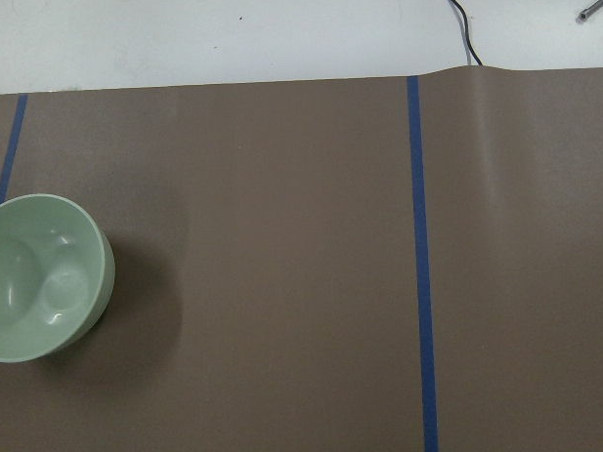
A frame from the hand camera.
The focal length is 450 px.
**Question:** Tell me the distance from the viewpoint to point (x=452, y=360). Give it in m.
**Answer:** 0.353 metres

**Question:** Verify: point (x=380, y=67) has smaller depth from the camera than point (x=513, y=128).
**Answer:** No

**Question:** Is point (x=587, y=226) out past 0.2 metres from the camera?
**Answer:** Yes

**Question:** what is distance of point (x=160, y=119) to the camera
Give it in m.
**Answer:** 0.448 metres

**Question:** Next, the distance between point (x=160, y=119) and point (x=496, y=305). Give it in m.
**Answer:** 0.349 metres

